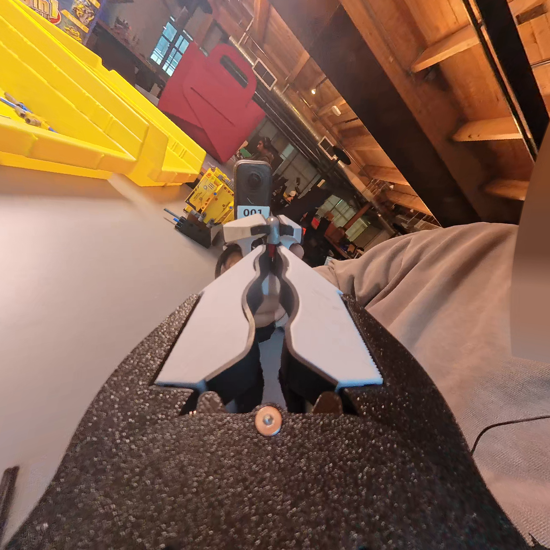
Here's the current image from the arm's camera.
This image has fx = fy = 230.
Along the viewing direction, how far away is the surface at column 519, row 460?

6.7 inches

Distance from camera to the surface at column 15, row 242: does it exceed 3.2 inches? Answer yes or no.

yes

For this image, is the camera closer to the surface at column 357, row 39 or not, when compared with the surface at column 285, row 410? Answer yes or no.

no

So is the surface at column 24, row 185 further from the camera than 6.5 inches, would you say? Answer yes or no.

yes

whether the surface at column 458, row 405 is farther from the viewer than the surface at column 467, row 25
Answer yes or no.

no

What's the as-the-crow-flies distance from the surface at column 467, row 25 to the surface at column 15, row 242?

167.9 inches

